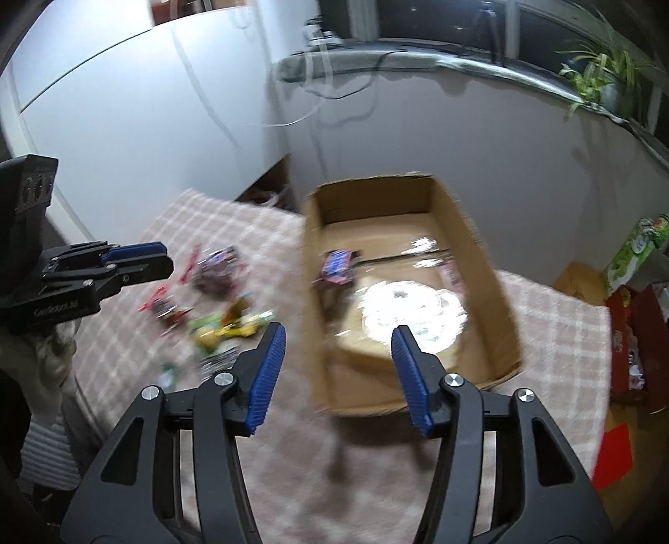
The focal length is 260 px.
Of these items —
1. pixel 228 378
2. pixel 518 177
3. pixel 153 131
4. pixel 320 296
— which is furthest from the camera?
pixel 518 177

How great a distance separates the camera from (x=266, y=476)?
16.5 centimetres

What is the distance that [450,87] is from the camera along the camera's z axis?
416mm

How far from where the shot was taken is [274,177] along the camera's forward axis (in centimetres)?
85.5

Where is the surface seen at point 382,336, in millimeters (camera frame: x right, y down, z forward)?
(39, 60, 206)

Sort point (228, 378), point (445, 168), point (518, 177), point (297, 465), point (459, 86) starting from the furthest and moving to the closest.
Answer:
point (445, 168) → point (518, 177) → point (459, 86) → point (297, 465) → point (228, 378)

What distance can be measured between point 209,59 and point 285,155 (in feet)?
1.377

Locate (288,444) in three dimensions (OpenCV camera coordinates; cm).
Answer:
(-4.2, 16.0, 18.6)

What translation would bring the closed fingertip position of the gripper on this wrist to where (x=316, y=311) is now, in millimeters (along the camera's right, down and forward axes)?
(-19, 7, 107)

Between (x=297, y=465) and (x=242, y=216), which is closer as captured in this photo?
(x=297, y=465)

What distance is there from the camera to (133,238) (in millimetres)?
408

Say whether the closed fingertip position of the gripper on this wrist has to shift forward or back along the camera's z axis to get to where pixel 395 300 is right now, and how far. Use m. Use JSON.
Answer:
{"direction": "forward", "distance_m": 0.097}

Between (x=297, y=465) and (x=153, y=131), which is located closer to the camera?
(x=297, y=465)

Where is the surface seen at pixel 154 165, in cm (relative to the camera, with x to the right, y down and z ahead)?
(-37.1, -20.2, 40.4)

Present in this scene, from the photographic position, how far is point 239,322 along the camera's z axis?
261mm

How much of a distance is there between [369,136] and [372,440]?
2.136 ft

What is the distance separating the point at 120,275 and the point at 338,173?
2.374 ft

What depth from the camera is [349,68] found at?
18.94 inches

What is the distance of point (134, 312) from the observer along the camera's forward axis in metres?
0.293

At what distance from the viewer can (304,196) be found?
0.912 m

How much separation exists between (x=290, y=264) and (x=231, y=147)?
0.447 meters

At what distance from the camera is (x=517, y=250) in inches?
24.61

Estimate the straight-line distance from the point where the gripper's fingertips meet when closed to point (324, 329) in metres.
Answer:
0.123

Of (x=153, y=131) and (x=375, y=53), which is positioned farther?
(x=375, y=53)

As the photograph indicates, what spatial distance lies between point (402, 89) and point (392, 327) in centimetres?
53.1

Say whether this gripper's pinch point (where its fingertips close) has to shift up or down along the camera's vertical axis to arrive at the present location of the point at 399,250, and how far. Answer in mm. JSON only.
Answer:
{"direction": "up", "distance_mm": 53}

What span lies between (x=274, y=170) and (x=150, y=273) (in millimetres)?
776
